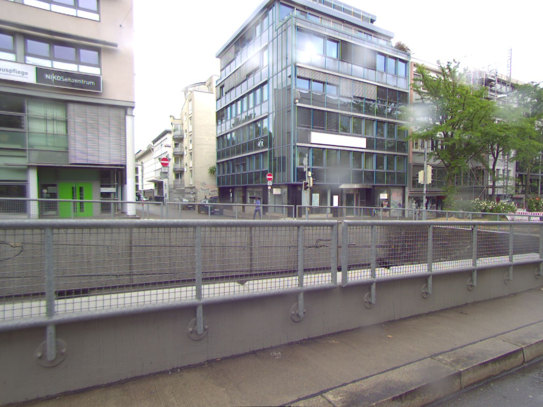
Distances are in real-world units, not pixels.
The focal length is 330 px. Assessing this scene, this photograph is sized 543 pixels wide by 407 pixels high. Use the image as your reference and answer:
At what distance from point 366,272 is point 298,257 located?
3805mm

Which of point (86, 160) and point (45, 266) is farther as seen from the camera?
point (86, 160)

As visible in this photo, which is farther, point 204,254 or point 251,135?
point 251,135

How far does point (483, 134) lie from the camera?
29774 mm

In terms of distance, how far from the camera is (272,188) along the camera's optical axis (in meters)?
30.1

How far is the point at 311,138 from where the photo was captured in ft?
92.0

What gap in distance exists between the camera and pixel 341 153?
3554 cm

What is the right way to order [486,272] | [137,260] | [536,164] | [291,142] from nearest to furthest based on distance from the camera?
[486,272] → [137,260] → [291,142] → [536,164]

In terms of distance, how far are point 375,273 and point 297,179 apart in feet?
45.3

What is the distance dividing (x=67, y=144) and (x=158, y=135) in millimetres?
63241

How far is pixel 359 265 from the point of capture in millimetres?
14674

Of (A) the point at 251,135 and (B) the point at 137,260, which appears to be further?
(A) the point at 251,135

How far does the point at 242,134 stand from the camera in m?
35.9

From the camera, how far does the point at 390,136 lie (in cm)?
3338

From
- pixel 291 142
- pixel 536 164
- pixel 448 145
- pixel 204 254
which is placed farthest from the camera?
pixel 536 164

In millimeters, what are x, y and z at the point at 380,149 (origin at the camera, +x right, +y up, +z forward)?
(10677, 5026, 32524)

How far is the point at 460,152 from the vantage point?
33.4m

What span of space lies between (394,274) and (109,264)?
12.2 metres

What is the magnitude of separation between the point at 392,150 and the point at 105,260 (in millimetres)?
29876

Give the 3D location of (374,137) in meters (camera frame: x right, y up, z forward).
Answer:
(10.06, 6.13, 32.49)

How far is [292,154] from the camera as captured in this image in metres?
27.2

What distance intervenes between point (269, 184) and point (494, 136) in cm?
1965

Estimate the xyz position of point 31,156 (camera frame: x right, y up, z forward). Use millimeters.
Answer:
(-13403, 2536, 18768)
